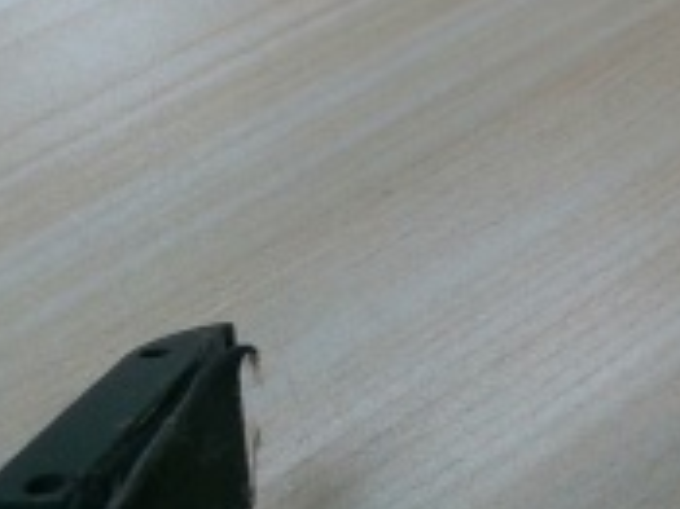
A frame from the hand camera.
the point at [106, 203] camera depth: 15 centimetres.
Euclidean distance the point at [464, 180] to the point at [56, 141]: 7 centimetres.
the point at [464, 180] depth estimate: 14 centimetres.
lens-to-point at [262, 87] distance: 16 centimetres.
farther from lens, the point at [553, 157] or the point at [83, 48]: The point at [83, 48].
